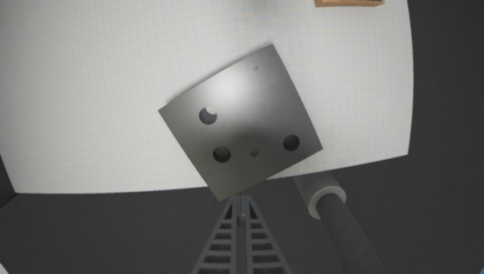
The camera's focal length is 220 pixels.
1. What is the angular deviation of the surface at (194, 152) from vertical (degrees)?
Around 90°.
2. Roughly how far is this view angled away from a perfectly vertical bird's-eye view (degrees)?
Around 18°.
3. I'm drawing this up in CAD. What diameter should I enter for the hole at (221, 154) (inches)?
Around 1 inch.
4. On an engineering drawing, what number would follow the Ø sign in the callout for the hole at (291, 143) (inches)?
Around 1 inch.
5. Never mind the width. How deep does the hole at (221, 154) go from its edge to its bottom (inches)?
Around 1 inch.
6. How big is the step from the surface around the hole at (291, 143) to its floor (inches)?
Around 1 inch.
